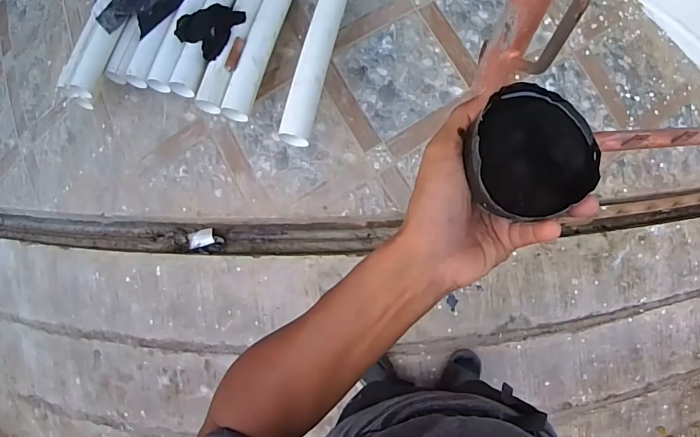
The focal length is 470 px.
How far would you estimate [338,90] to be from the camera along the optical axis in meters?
1.394

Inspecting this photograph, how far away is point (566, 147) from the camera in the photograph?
26.5 centimetres

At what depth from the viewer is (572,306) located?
1.353m

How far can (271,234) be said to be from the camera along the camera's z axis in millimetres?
1522

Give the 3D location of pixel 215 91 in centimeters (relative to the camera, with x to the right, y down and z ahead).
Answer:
(-39.0, -32.6, 122.6)

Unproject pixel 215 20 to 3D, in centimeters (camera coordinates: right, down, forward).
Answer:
(-42.1, -53.5, 122.2)

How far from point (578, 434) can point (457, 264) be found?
1.388m

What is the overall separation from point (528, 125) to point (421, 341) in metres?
1.201

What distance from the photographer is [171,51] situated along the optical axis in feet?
4.194

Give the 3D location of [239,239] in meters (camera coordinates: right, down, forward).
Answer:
(-0.376, 0.079, 1.533)

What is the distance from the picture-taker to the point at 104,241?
5.095ft

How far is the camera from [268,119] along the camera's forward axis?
143.2cm

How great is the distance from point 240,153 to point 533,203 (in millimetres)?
1277

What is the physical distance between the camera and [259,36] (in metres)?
1.253

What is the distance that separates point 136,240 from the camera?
5.022 ft
